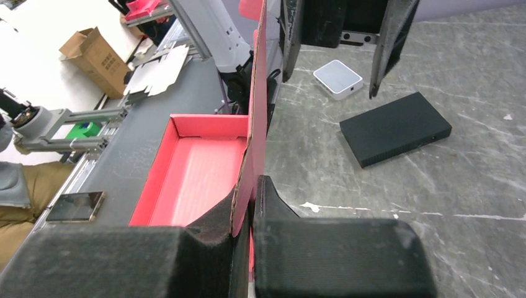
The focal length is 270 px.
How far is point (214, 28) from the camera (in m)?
0.462
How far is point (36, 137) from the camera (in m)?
0.878
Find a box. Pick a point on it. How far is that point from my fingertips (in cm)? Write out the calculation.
Where the fingertips would meet: at (257, 181), depth ≈ 14.9 cm
Box: at (86, 49), depth ≈ 231.0 cm
Forward = object depth − fingertip depth = 231.0 − 14.9 = 216.1 cm
Right of the fingertips ≈ -156.7 cm
Down from the fingertips ≈ -86.6 cm
Straight-line distance = √(forward² + right² + down²) = √(216.1² + (-156.7)² + (-86.6)²) = 280.6 cm
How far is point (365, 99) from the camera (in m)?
0.571
